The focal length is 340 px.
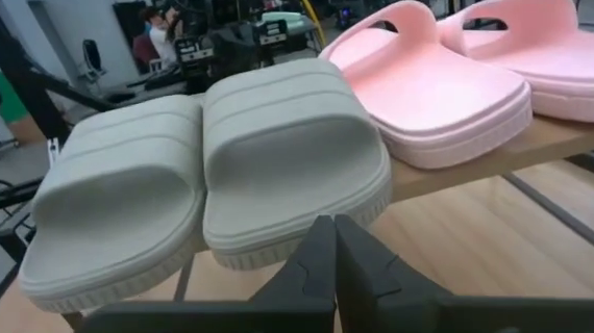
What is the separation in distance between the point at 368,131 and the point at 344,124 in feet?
0.04

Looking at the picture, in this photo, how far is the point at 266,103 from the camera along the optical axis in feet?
0.62

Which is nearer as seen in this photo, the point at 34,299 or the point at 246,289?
the point at 34,299

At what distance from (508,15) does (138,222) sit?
1.002ft

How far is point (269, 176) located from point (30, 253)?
126 mm

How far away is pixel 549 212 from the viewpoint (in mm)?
337

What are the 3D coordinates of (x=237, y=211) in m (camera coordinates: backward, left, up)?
(-0.154, 0.027, -0.021)

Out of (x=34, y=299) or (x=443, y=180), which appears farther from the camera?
(x=443, y=180)

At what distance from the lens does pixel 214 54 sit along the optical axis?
1.702ft

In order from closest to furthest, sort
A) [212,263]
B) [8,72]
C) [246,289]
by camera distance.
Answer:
1. [246,289]
2. [212,263]
3. [8,72]

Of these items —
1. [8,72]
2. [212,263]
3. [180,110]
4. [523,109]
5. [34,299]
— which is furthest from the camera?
[8,72]

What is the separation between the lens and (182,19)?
543 mm

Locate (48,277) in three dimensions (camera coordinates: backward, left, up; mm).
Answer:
(-145, 107, -48)

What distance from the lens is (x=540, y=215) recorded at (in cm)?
33.5

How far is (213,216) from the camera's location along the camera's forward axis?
0.512 feet

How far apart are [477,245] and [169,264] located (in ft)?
0.95

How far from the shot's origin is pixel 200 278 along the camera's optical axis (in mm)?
374

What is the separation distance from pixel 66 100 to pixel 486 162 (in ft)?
2.43

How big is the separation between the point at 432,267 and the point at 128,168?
0.27 meters

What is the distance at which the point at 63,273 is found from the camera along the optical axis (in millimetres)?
145

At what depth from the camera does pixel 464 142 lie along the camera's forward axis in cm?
17.0

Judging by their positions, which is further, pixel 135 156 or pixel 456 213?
pixel 456 213

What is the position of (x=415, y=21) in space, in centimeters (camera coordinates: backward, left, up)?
(-27.2, -9.6, 11.8)
